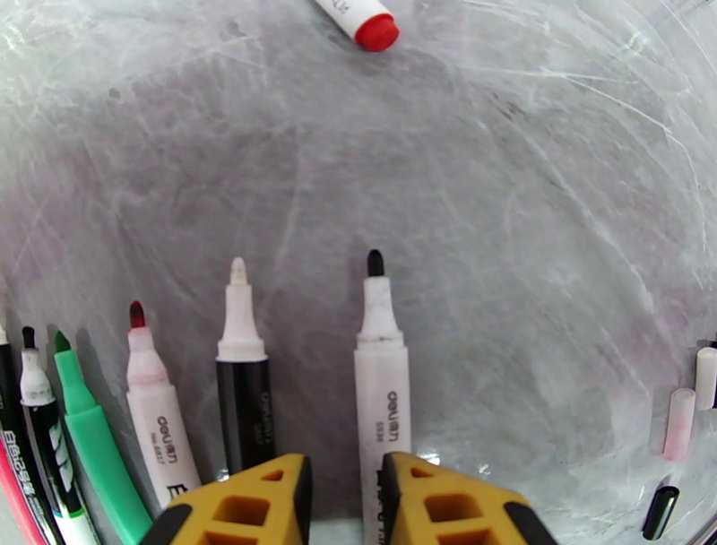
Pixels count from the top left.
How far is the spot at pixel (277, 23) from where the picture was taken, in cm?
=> 10.8 centimeters
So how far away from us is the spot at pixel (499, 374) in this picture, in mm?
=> 113 millimeters
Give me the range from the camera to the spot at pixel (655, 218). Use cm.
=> 12.4 centimeters
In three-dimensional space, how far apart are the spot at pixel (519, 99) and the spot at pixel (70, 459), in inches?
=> 8.4 inches
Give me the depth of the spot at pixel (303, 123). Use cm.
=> 10.8 centimeters
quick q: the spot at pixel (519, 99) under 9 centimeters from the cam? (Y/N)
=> N
